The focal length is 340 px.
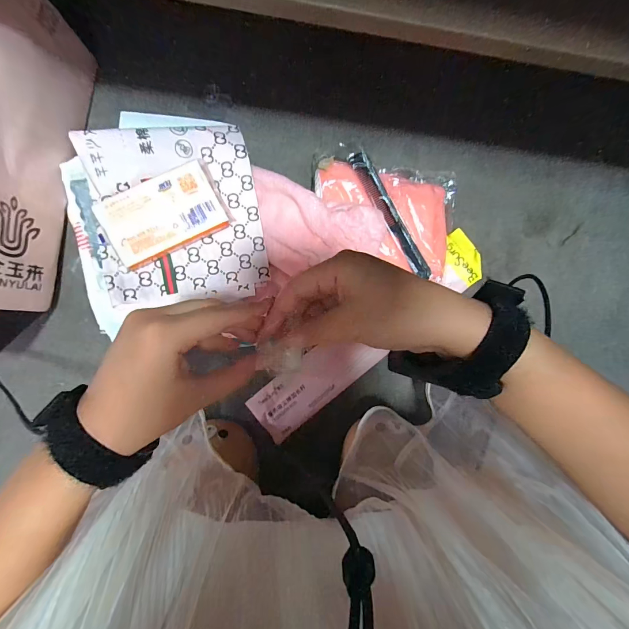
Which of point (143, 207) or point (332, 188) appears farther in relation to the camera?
point (332, 188)

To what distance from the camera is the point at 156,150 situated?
1.150ft

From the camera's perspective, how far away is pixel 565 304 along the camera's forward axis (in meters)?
0.50

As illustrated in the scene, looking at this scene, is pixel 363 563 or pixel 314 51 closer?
pixel 363 563

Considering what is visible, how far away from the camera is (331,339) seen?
225mm

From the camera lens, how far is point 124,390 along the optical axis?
18.6 cm

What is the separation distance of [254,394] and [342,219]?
0.858 feet

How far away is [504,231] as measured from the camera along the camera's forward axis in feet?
1.58

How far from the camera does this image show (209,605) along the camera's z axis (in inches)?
8.39

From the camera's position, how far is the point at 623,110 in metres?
0.45

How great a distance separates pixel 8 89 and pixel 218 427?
416 mm

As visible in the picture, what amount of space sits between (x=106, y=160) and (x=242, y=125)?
181mm

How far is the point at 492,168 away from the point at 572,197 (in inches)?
5.04

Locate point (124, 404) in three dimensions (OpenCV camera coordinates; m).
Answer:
(-0.103, 0.049, 0.187)

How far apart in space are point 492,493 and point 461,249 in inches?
12.22

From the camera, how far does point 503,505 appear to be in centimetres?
25.6

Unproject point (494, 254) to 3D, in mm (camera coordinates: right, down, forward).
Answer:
(253, -84, 482)

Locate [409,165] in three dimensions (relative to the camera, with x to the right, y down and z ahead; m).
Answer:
(0.128, -0.202, 0.464)

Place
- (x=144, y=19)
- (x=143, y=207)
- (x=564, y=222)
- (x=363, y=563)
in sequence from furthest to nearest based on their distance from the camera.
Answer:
(x=564, y=222)
(x=144, y=19)
(x=143, y=207)
(x=363, y=563)

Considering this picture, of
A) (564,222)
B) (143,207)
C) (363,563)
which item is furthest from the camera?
(564,222)

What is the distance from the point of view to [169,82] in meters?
0.43

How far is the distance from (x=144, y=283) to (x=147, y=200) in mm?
85

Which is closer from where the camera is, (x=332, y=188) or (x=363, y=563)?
(x=363, y=563)
